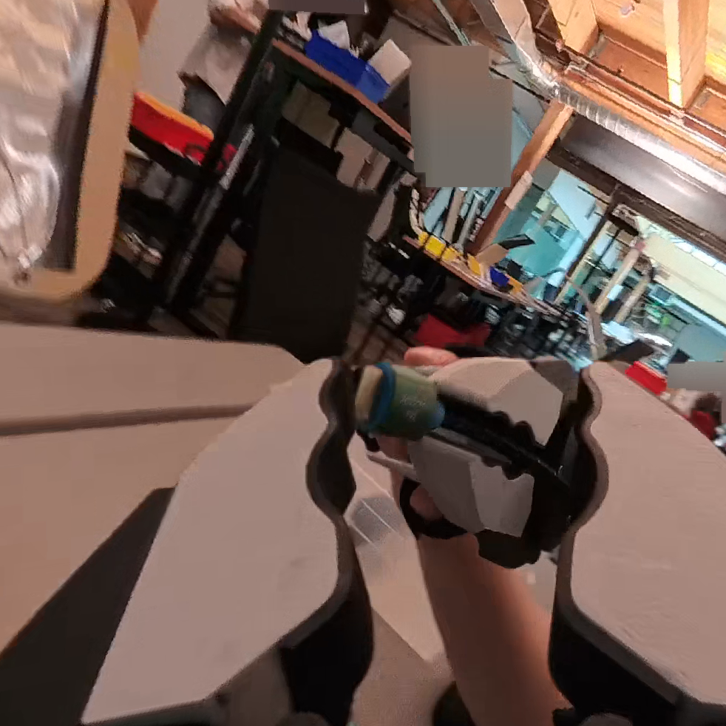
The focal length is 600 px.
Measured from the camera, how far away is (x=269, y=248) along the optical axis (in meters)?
1.160

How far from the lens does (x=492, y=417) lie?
0.679 ft

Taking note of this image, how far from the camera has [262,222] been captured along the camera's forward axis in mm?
1127

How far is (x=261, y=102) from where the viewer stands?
300.1cm

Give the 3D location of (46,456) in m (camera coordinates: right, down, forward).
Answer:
(-0.243, 0.078, 0.524)

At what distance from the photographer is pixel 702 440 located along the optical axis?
9.2cm

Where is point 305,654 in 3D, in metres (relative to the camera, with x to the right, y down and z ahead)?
(-0.006, 0.033, 0.068)

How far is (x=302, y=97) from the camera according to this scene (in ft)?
10.417

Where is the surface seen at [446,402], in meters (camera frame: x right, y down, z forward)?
(0.029, 0.013, 0.188)

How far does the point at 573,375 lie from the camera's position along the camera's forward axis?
25.3cm

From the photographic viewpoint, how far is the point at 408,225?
458.9cm

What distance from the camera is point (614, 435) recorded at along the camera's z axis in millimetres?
95

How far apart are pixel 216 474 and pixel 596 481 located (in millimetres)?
60
